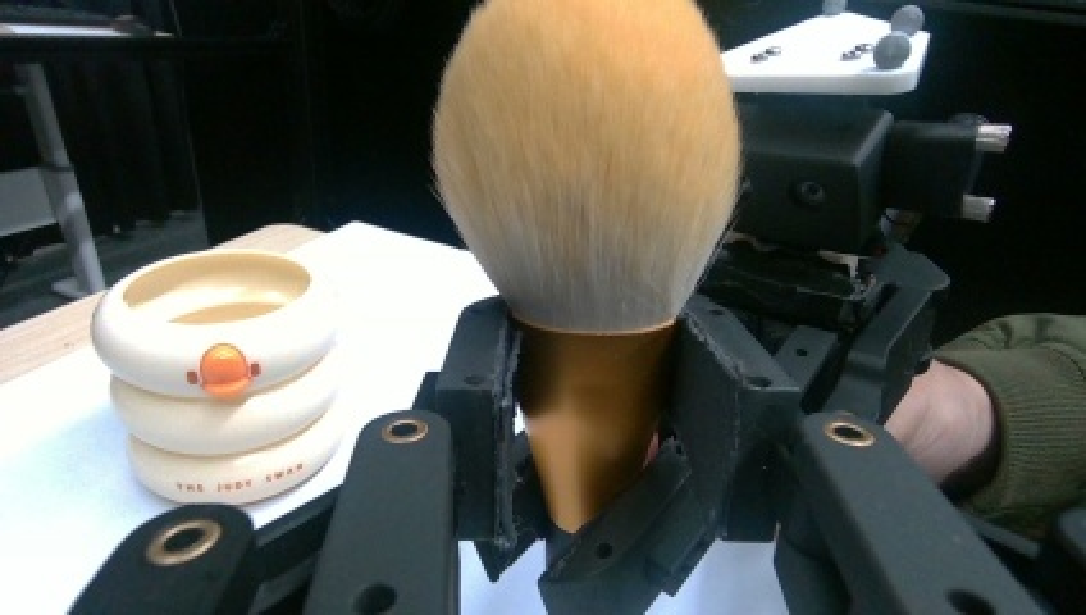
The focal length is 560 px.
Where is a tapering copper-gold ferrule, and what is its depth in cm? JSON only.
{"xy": [590, 375], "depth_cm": 8.8}
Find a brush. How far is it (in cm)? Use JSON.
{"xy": [585, 126], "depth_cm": 7.0}
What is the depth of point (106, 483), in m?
0.273
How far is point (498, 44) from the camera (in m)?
0.070
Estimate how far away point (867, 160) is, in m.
0.131
